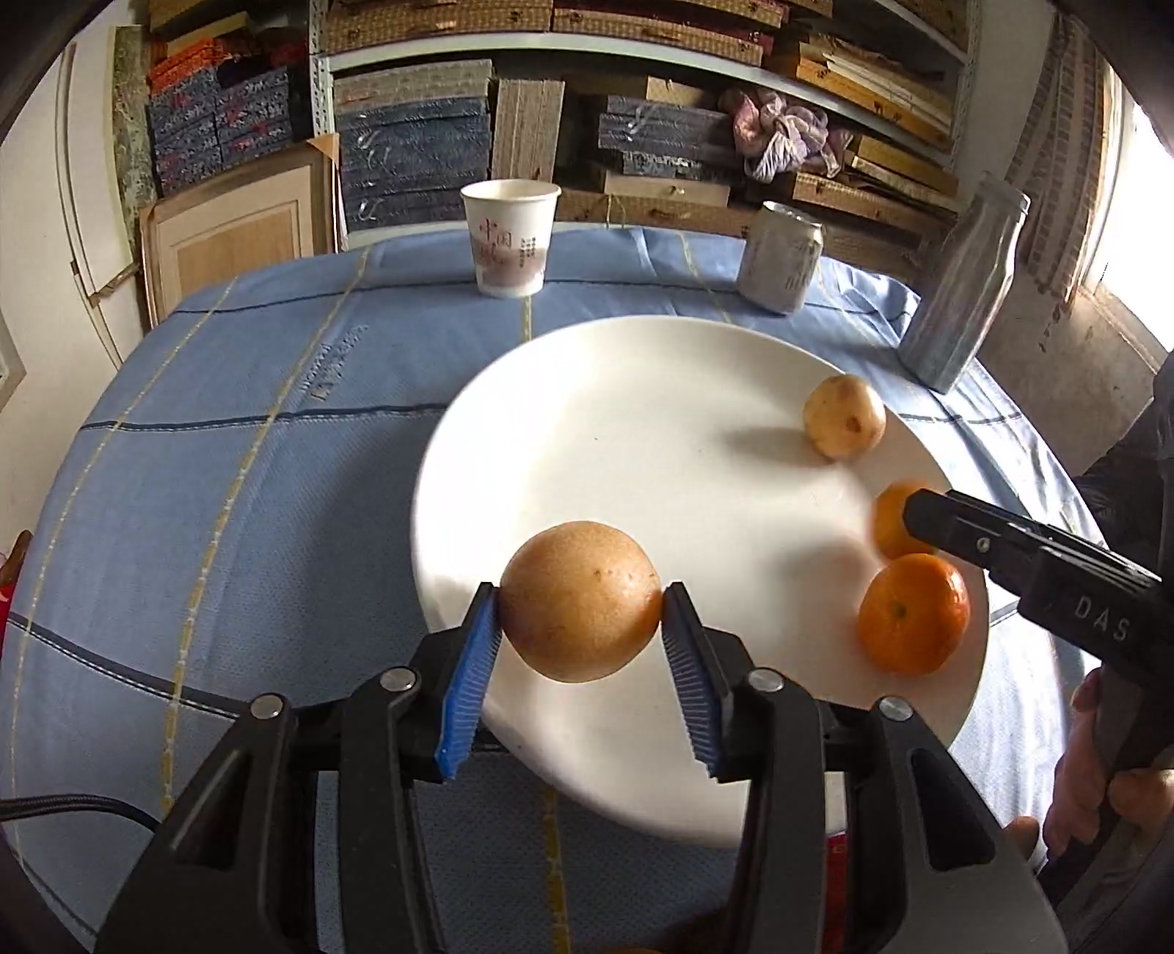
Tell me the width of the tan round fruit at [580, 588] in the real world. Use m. Somewhere near 0.041 m.
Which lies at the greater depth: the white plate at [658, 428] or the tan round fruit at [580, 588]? The white plate is farther.
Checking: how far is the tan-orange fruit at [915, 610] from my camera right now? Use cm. Somewhere near 12.2 cm.
